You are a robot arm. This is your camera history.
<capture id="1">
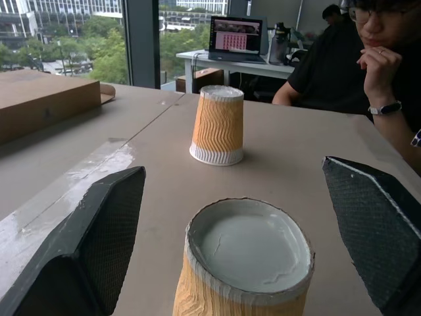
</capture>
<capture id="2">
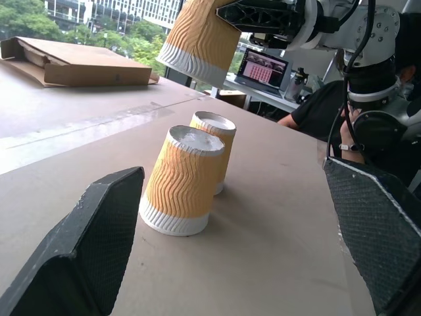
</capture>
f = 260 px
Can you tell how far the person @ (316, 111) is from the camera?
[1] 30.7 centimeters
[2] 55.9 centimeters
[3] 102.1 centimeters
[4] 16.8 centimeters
3
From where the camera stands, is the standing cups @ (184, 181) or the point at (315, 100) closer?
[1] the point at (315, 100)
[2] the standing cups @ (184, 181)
2
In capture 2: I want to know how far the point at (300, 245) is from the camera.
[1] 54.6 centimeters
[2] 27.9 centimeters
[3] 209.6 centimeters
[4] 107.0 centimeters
2
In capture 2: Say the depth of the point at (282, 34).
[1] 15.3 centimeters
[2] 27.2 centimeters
2
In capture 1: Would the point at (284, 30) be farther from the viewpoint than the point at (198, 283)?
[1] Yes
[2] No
1
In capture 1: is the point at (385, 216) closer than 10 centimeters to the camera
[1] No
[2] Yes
2
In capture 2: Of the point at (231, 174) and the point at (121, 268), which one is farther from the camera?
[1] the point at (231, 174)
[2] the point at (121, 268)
1
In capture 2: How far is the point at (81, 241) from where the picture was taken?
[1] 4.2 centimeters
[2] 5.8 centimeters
2
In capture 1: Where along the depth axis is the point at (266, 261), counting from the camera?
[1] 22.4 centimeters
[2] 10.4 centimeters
2
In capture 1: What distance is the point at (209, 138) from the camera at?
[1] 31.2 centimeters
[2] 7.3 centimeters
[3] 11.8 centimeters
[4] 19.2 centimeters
1
